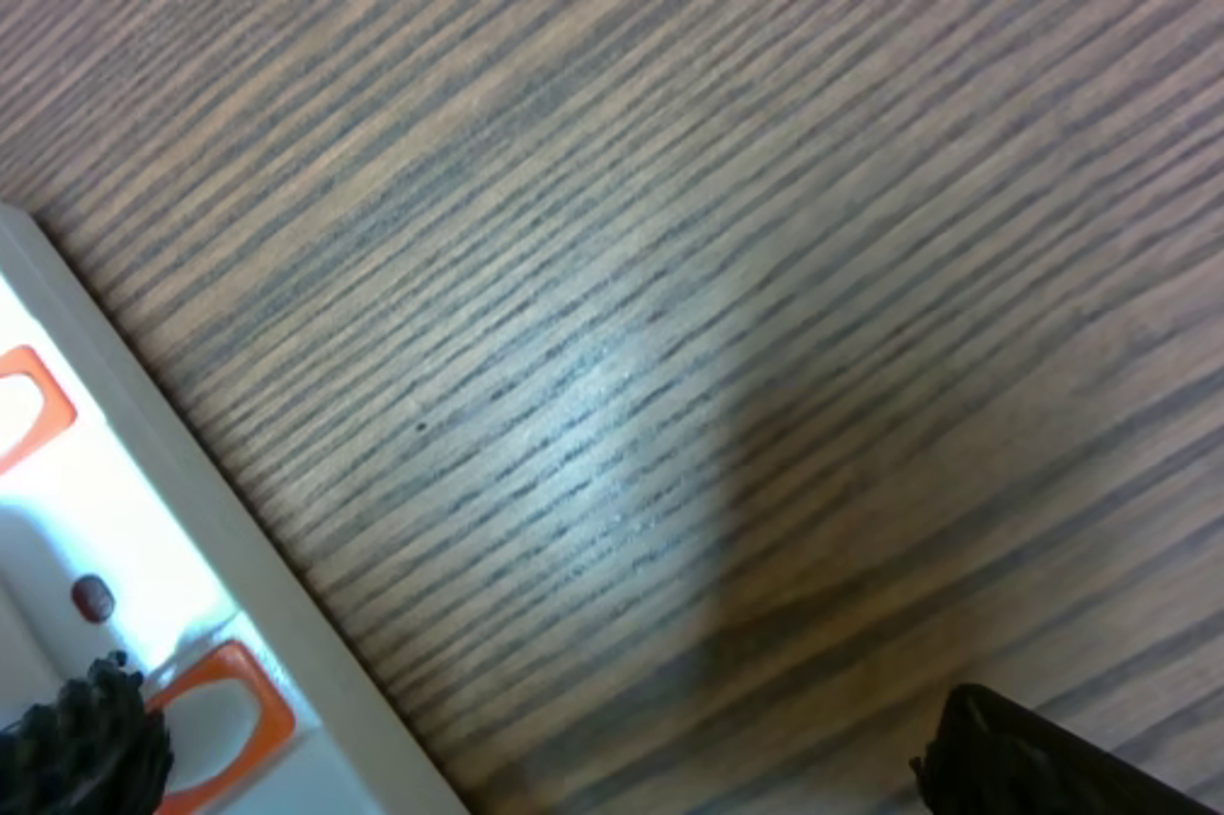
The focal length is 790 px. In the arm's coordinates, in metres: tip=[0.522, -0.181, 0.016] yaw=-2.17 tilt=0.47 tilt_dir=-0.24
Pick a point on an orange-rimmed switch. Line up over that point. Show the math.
Orange-rimmed switch: at (221, 704)
Spot straight below the gripper: (583, 671)
Gap right in the image ≈ -0.046 m
Gap up in the image ≈ -0.001 m
Image right, in the arm's axes = (cos(yaw), sin(yaw)) = (cos(-2.17), sin(-2.17)) = (-0.564, -0.826)
Image up, in the arm's axes = (-sin(yaw), cos(yaw)) = (0.826, -0.564)
Move = gap right × image right + gap up × image up = -0.046 × (-0.564, -0.826) + (-0.001) × (0.826, -0.564) = (0.025, 0.039) m
Target = tip + move = (0.522, -0.181) + (0.025, 0.039) = (0.547, -0.142) m
Distance to move = √(0.025² + 0.039²) = 0.046 m
Lined up before moving (within 0.02 m)? 0.046 ≥ 0.02, so no
